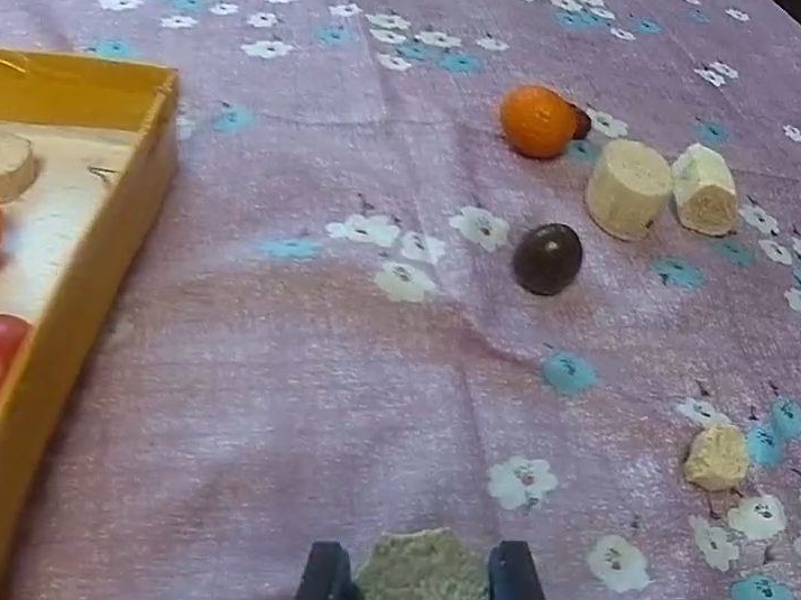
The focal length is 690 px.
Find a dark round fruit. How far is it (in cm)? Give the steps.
Position in the image: (546, 262)
Edges: (548, 224), (548, 295)
Apparent size = 295 − 224 = 71 px
Real size ≈ 2.6 cm
Depth = focal length × real size / apparent size = 690 × 2.6 / 71 = 25.3 cm
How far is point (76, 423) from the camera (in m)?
0.191
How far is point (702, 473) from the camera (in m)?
0.214
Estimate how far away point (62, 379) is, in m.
0.181
